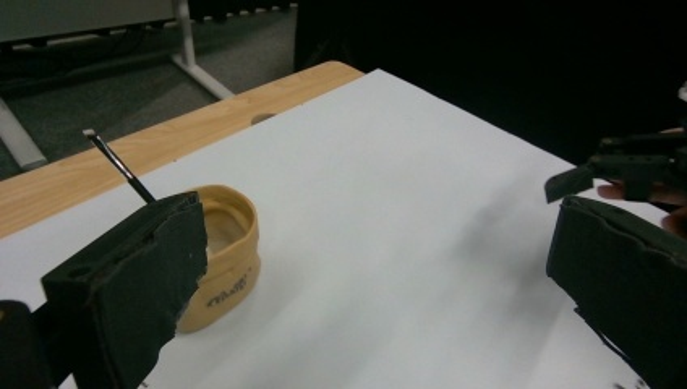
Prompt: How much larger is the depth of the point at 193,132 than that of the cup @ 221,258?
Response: Approximately 233 millimeters

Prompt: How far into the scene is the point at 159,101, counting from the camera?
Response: Approximately 1496 millimeters

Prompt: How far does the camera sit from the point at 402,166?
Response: Approximately 443 millimeters

